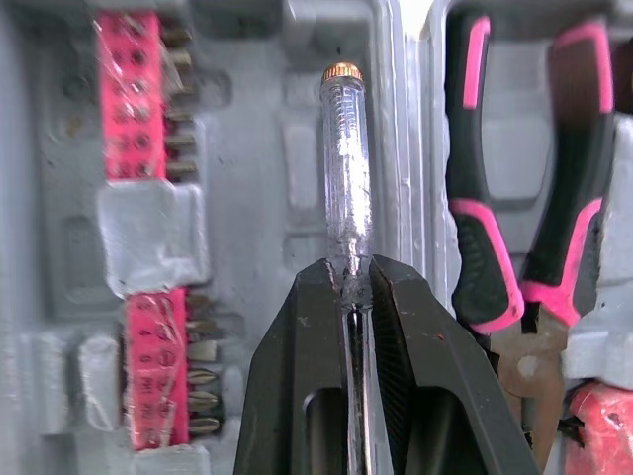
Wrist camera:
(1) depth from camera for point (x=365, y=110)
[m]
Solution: It's 0.115 meters away.
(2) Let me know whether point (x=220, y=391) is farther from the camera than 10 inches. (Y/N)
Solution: N.
